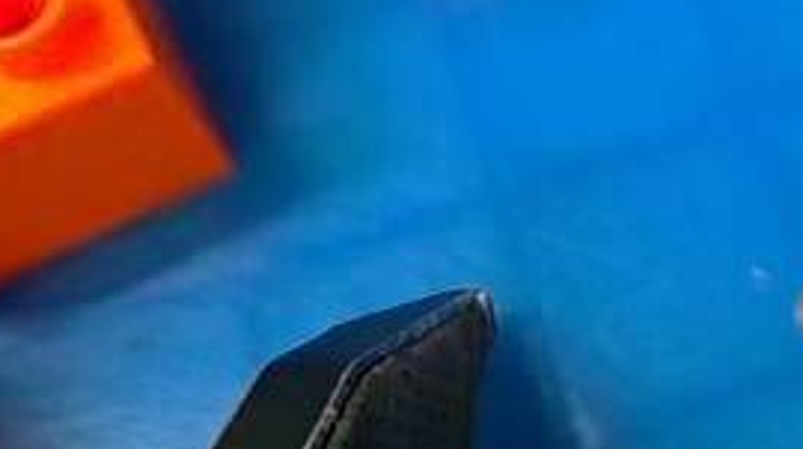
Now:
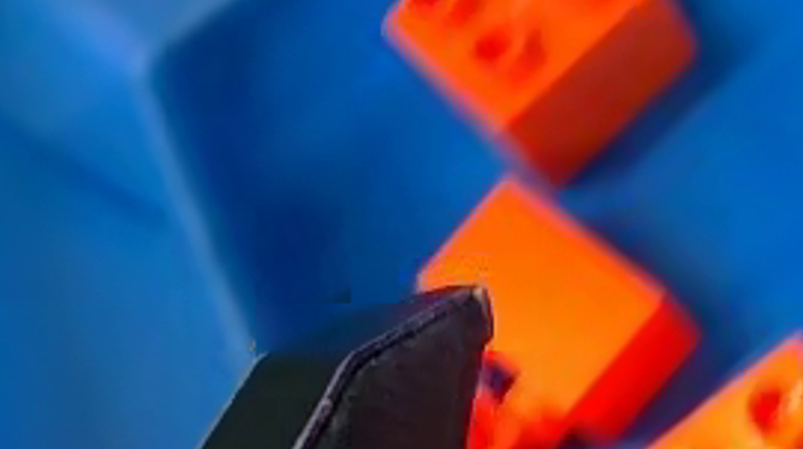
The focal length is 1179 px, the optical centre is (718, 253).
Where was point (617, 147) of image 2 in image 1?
[46, 280]
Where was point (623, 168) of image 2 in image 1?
[39, 319]
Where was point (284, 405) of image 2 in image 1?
on the gripper
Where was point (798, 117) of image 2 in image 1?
hidden
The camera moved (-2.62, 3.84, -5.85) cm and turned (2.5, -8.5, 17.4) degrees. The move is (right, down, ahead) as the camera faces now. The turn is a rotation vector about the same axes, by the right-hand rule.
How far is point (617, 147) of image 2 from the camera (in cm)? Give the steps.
In image 1: (46, 280)
Lens distortion: small
With the camera's turn undone = (46, 280) rotated by (-2.5, 8.5, -17.4) degrees = (299, 490)
Parallax in y = 490 - 147 = 343 px
Pixels from centre = 490 - 253 = 237 px
Depth = (focal length * move down - pixels from centre * move ahead) / parallax = (1179 * 3.84 - 237 * (-5.85)) / 343 = (4527.36 - (-1386.45)) / 343 = 5913.81 / 343 = 17.2 cm
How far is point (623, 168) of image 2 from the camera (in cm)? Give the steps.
In image 1: (39, 319)
Lens distortion: small
With the camera's turn undone = (39, 319) rotated by (-2.5, 8.5, -17.4) degrees = (303, 527)
Parallax in y = 527 - 168 = 359 px
Pixels from centre = 527 - 253 = 274 px
Depth = (focal length * move down - pixels from centre * move ahead) / parallax = (1179 * 3.84 - 274 * (-5.85)) / 359 = (4527.36 - (-1602.9)) / 359 = 6130.26 / 359 = 17.1 cm
